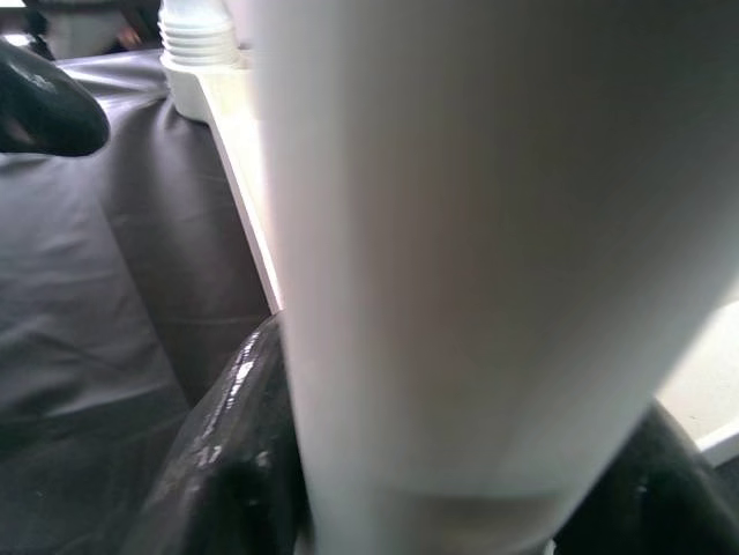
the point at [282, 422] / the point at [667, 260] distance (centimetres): 4.9
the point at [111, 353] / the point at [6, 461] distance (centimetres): 4.8
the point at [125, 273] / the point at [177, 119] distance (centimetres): 19.4
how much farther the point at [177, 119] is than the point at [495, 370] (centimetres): 31.1
